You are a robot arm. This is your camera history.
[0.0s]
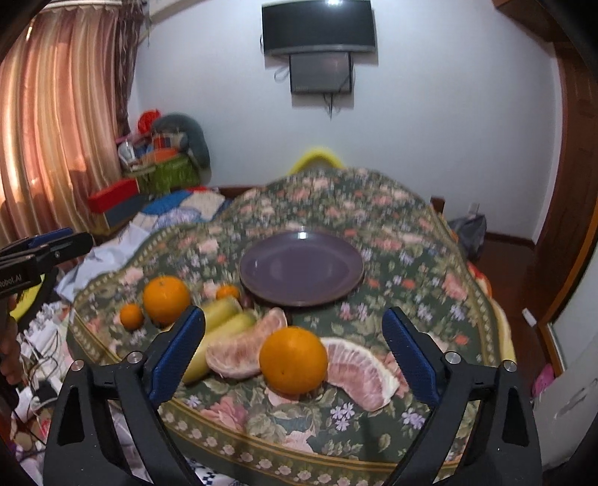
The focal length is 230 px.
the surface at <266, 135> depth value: 151.5cm.
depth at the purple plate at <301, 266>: 36.9cm.
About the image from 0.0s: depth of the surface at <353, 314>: 27.6cm.
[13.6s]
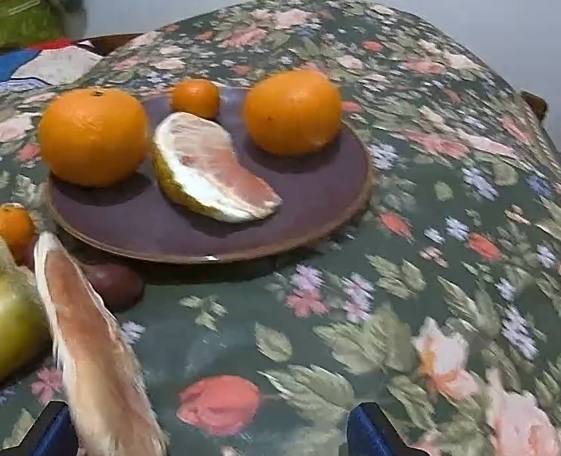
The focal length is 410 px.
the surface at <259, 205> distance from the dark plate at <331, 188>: 4.5cm.
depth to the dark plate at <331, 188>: 23.1cm.
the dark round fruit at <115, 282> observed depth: 16.0cm.
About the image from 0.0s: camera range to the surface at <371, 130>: 132.0cm.
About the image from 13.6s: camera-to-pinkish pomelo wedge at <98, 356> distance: 10.2cm.
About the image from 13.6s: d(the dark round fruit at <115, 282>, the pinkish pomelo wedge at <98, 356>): 6.2cm.
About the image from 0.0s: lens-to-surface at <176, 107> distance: 149.6cm.
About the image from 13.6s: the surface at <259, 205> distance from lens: 21.1cm.
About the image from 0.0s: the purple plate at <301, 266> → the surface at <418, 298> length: 19.0cm.
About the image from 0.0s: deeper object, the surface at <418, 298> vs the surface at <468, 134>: The surface at <468, 134>.
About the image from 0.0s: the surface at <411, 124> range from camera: 121.8cm.
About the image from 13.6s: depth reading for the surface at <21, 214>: 18.6cm.
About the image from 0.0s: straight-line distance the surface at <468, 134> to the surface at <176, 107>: 226.2cm.
